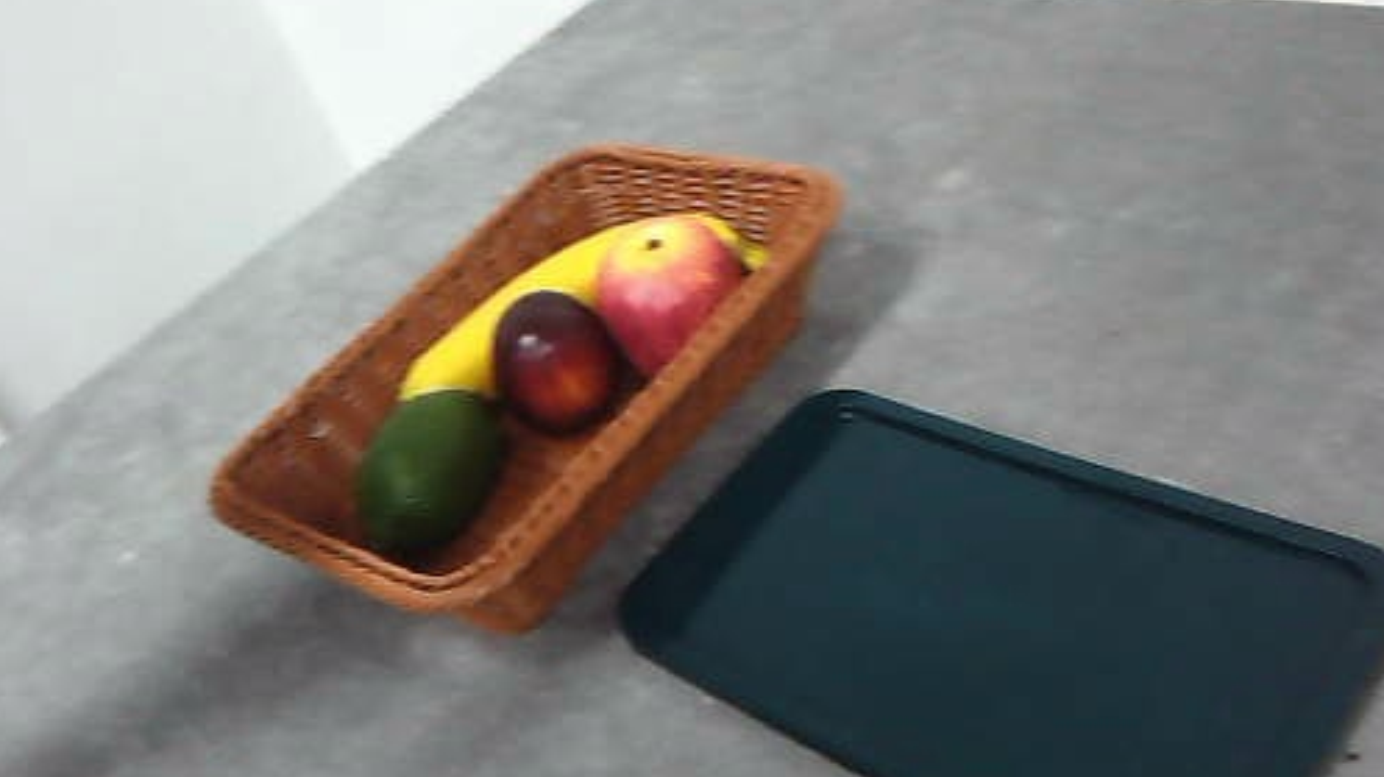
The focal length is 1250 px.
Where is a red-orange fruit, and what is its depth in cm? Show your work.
Pixel: (669, 293)
Endpoints: (611, 335), (715, 231)
Size in the image = √((715 - 611)² + (335 - 231)²) = 147 px
Actual size ≈ 6.8 cm
Distance from the camera = focal length · actual size / size in the image = 1250 · 6.8 / 147 = 57.8 cm
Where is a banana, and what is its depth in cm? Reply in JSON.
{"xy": [488, 332], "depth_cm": 60.8}
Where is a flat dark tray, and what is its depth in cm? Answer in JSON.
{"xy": [1017, 641], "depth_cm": 46.0}
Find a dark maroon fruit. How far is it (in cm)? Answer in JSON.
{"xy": [549, 360], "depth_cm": 56.7}
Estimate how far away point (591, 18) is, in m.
0.959
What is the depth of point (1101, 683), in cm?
43.8
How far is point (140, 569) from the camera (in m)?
0.644
